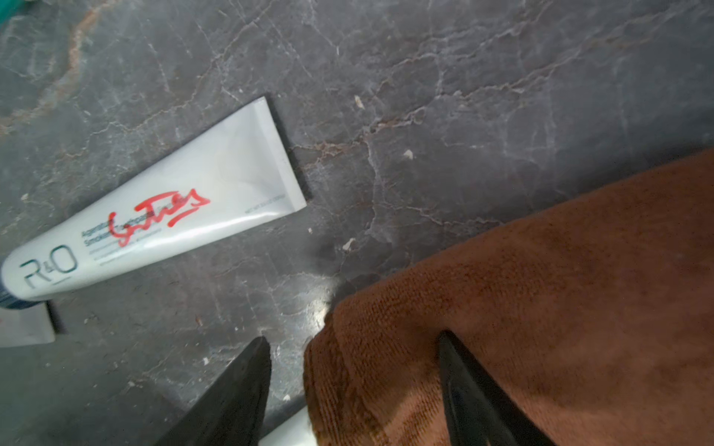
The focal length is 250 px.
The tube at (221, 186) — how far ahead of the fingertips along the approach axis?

4.6 centimetres

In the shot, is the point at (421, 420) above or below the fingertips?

Below

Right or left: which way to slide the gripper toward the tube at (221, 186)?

Left

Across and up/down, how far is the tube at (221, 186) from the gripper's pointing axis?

6.1 centimetres left, 4.8 centimetres up

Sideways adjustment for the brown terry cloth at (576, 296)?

7.7 centimetres right

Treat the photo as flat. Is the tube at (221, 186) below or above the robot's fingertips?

Above

